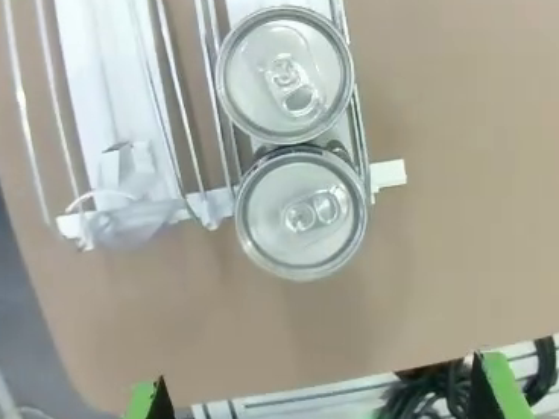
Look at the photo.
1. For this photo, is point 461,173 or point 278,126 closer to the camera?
point 278,126
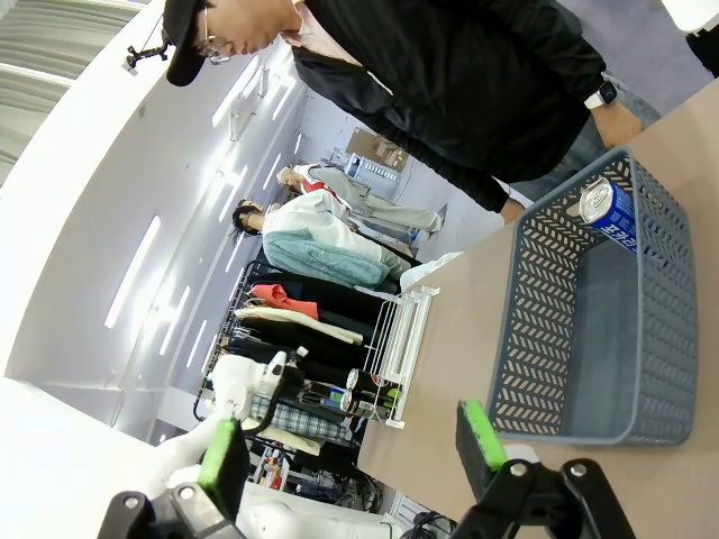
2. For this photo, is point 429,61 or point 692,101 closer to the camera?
point 692,101
